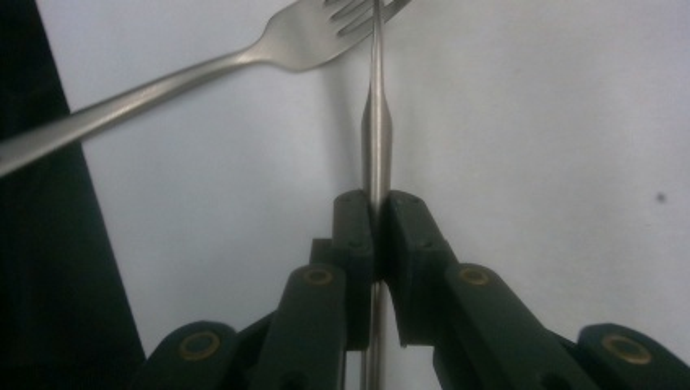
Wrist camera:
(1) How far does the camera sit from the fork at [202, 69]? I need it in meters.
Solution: about 0.121 m
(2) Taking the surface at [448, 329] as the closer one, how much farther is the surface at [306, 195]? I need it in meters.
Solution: about 0.059 m
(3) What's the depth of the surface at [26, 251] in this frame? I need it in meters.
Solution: about 0.119 m
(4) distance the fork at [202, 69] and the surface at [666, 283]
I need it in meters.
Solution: about 0.183 m
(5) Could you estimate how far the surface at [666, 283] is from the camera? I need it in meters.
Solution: about 0.128 m
